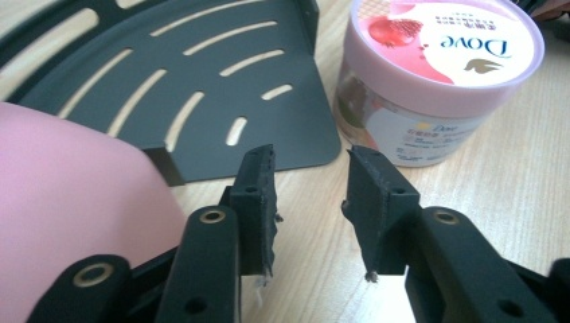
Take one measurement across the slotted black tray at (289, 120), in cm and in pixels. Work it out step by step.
Real size ≈ 21.5 cm
Opposite edges: (14, 92), (323, 92)
Apparent size = 323 - 14 = 309 px
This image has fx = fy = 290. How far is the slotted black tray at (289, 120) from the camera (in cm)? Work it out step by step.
Distance = focal length × real size / apparent size = 290 × 21.5 / 309 = 20.2 cm
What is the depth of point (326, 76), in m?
0.229
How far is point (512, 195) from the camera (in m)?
0.177
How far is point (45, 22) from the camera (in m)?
0.202
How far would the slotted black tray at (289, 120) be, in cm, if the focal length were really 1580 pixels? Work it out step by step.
Distance = focal length × real size / apparent size = 1580 × 21.5 / 309 = 109.9 cm
